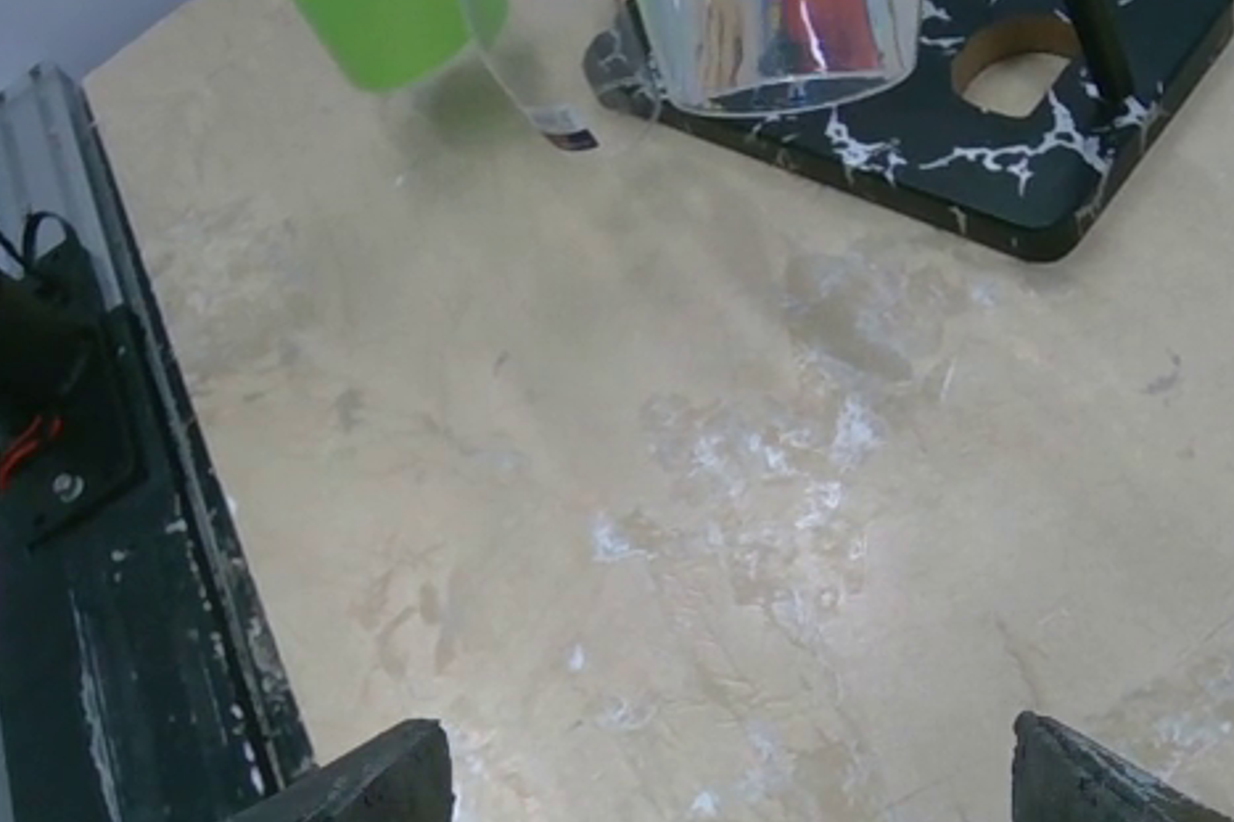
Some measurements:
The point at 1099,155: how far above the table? 20 mm
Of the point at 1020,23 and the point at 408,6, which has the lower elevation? the point at 1020,23
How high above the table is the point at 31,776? 0 mm
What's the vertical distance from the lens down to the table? 354 mm
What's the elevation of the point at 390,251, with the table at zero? 0 mm
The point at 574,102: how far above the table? 75 mm
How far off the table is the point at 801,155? 16 mm
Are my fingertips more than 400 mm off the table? nope
